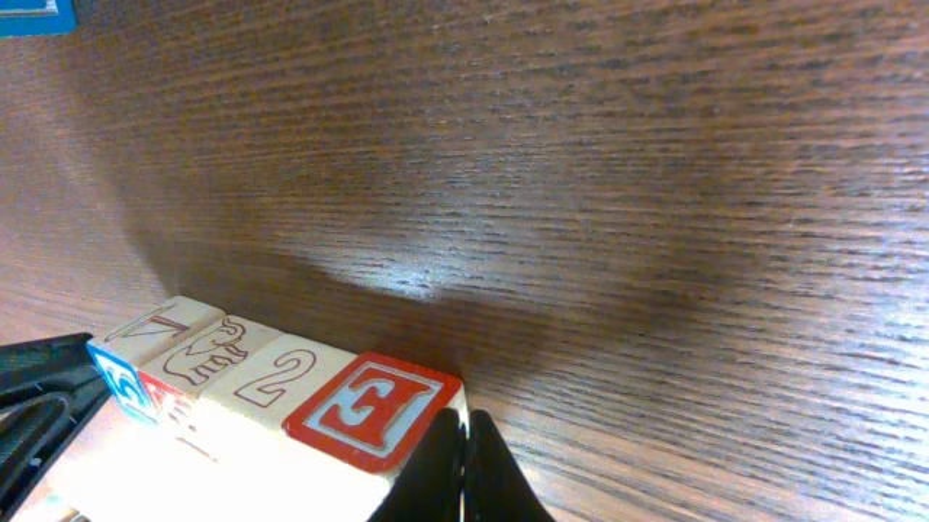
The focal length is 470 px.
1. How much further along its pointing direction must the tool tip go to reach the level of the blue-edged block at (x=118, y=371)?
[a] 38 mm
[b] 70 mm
[a] 38 mm
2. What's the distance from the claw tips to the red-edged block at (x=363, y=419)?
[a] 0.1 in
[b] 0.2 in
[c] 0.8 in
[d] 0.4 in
[c] 0.8 in
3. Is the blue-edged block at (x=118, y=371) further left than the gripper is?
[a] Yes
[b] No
[a] Yes
